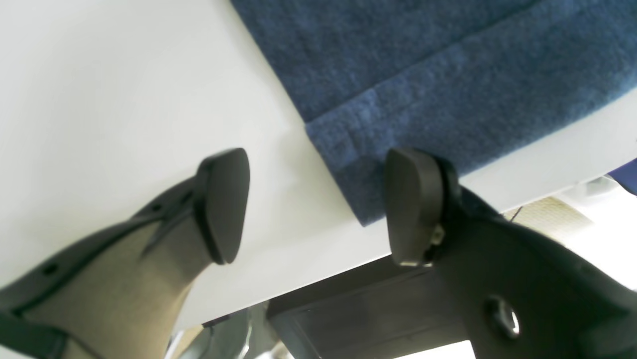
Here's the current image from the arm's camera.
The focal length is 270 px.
Depth to pixel x=492, y=302, please. Reply in plain English.
Looking through the camera, pixel x=492, y=302 is about 6.6 centimeters away.

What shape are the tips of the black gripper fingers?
Blocky with rounded corners

From this vantage point, how far off is pixel x=161, y=265? Reply in plain English.
From the lens, pixel x=161, y=265 is about 6.8 centimeters away.

How far is the shirt at x=448, y=75 from pixel x=309, y=240? Reply in plain English.
The straight-line distance between the shirt at x=448, y=75 and pixel x=309, y=240 is 9.7 centimeters.

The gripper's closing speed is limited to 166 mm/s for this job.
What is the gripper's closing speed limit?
166 mm/s

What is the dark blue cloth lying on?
A white surface

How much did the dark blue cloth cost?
Can't tell from the photo

